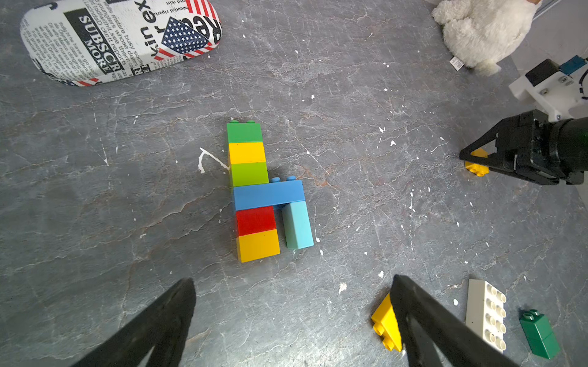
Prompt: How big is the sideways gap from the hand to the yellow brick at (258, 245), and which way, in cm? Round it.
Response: 3 cm left

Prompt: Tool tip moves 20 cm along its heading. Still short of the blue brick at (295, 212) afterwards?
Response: no

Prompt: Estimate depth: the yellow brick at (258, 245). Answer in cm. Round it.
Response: 17 cm

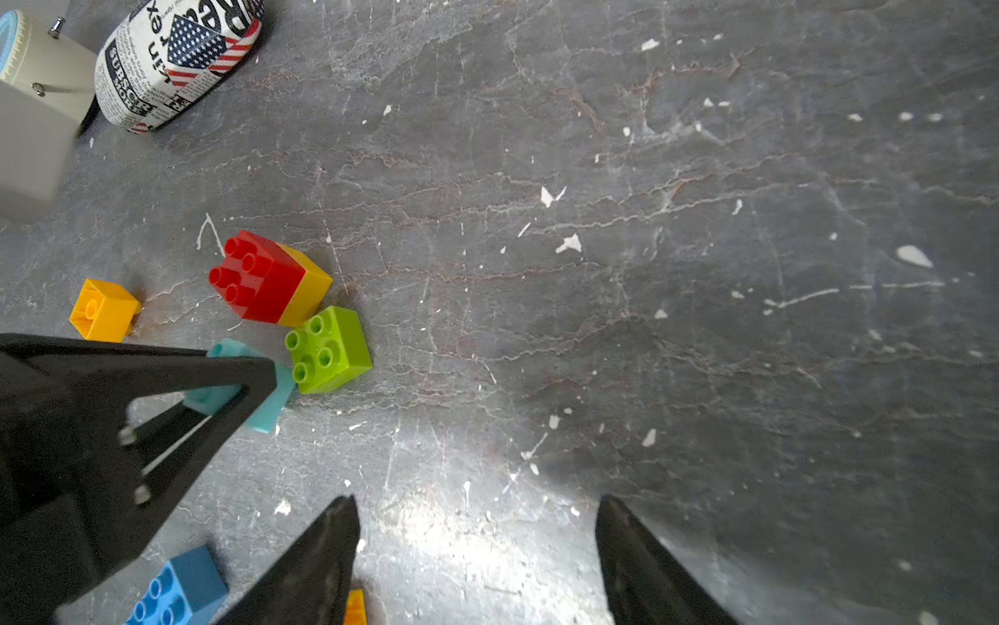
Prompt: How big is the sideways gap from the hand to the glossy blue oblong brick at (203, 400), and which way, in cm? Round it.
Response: 12 cm left

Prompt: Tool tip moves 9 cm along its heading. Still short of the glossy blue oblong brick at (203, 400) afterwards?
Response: no

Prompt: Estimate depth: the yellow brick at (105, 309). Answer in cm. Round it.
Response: 24 cm

